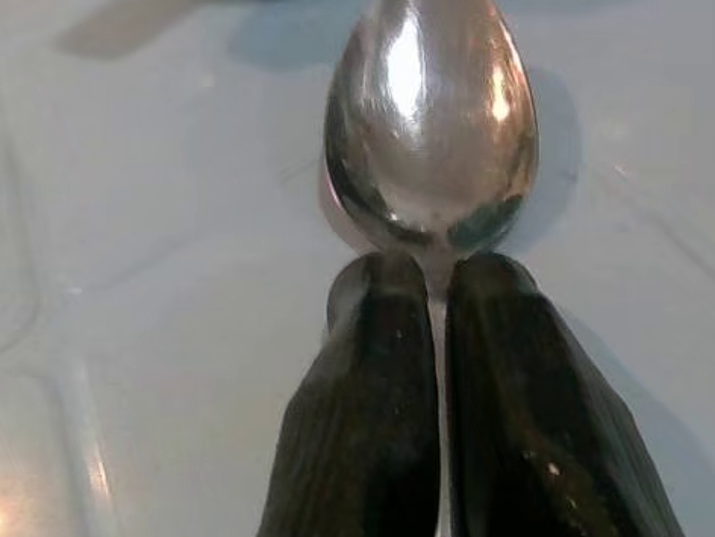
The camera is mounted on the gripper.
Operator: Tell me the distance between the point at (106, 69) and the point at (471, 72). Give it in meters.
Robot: Around 0.104 meters
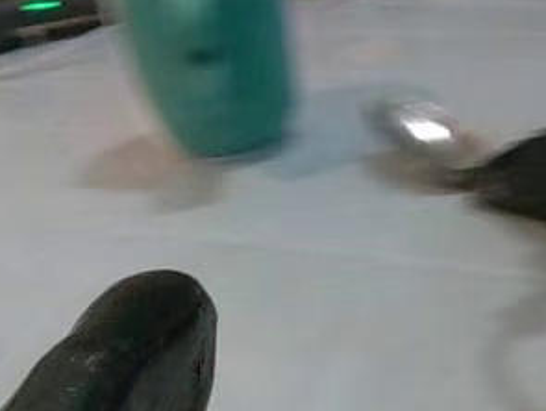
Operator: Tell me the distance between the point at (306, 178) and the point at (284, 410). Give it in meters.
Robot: Around 0.158 meters
